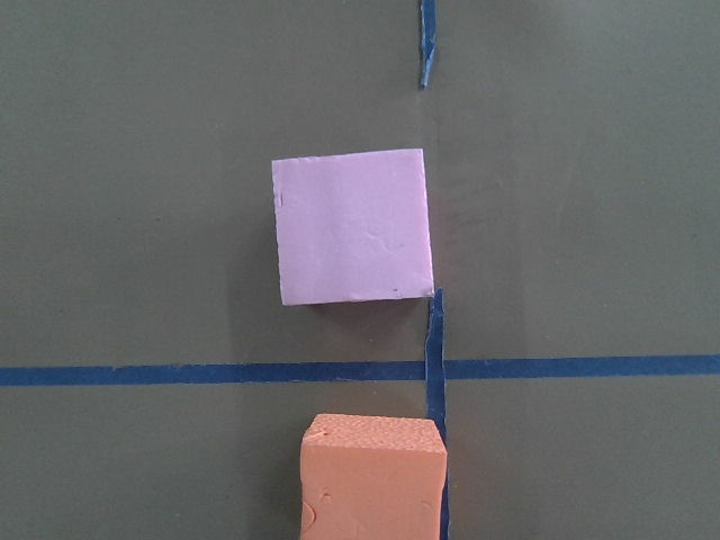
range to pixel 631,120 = 28cm
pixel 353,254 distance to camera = 23cm
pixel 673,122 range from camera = 28cm
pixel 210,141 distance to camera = 29cm
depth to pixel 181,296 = 29cm
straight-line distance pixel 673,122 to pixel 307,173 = 20cm
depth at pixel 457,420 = 28cm
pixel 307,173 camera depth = 23cm
